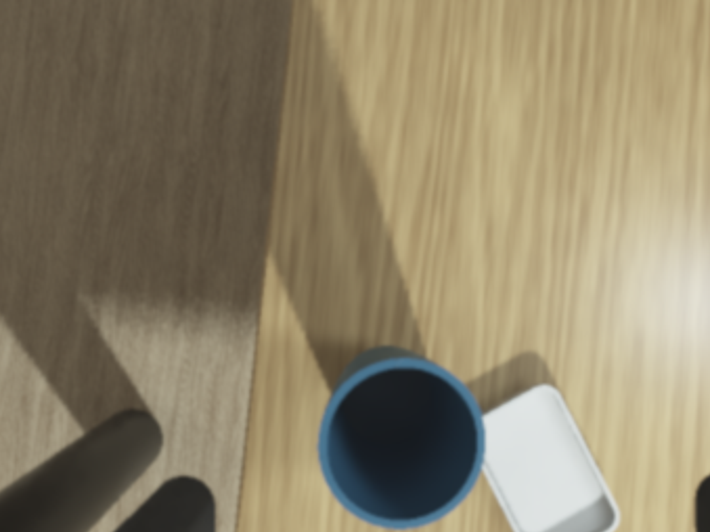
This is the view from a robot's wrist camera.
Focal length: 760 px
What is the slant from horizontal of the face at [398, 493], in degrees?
87 deg
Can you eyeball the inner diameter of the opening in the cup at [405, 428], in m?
0.058 m
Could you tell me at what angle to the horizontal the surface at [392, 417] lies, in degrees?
0 deg
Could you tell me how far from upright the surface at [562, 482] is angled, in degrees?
90 deg
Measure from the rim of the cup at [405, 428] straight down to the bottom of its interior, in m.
0.099 m
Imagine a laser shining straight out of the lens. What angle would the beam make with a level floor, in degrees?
89 deg
